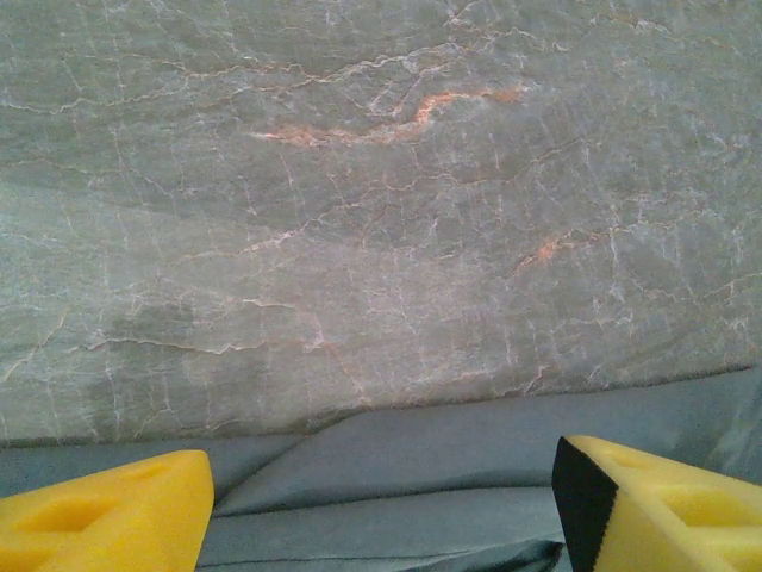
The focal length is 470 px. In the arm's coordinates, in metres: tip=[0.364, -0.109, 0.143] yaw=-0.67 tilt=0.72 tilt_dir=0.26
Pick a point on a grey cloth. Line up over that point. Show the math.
Grey cloth: pixel (441, 489)
Where the gripper would land: (250, 395)
Error right in the picture ≈ 0.097 m
Error up in the picture ≈ -0.053 m
Picture right, in the arm's axes = (cos(yaw), sin(yaw)) = (cos(-0.67), sin(-0.67)) = (0.784, -0.621)
Picture up, in the arm's axes = (-sin(yaw), cos(yaw)) = (0.621, 0.784)
Move = error right × picture right + error up × picture up = 0.097 × (0.784, -0.621) + (-0.053) × (0.621, 0.784) = (0.043, -0.102) m
New position = tip + move = (0.364, -0.109) + (0.043, -0.102) = (0.407, -0.211) m
Distance to move = √(0.043² + (-0.102)²) = 0.111 m
Lined up before the move (within 0.02 m)? 0.111 ≥ 0.02, so no
